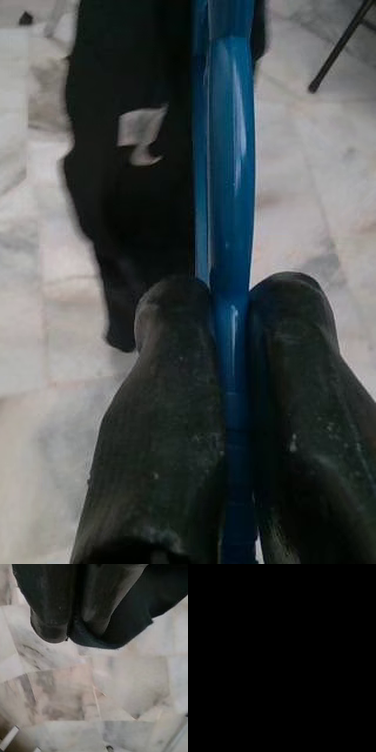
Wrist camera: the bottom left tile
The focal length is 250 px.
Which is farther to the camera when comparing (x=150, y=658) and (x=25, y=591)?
(x=150, y=658)

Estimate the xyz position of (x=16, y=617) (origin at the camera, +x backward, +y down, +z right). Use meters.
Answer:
(-0.988, -0.168, -0.317)

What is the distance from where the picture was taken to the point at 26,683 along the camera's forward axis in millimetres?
1161

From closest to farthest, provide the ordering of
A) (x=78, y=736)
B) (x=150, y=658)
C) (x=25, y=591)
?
1. (x=25, y=591)
2. (x=150, y=658)
3. (x=78, y=736)

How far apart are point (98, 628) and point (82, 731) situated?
1180 millimetres

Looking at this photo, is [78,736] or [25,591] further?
[78,736]

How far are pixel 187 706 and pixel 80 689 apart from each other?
40.8 cm

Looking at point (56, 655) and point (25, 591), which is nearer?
point (25, 591)

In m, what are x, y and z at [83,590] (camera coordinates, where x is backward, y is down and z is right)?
(-0.068, -0.019, -0.003)

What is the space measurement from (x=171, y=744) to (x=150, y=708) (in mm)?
150

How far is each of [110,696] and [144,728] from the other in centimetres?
19.2

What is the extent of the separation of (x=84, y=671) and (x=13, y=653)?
34.3 centimetres

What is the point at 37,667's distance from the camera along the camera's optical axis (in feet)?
3.568

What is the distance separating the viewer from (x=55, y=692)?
1129mm

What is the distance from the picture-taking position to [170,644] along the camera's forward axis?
852 mm

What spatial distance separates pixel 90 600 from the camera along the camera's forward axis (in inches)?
2.71

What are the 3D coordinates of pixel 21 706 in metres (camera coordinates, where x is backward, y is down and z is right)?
(-1.265, 0.256, -0.379)

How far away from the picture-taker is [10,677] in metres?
1.181

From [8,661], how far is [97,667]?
0.439 meters

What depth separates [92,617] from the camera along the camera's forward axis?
0.240 feet

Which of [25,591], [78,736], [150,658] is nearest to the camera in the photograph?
[25,591]

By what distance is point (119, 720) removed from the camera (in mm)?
1081

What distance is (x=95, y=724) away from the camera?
45.06 inches
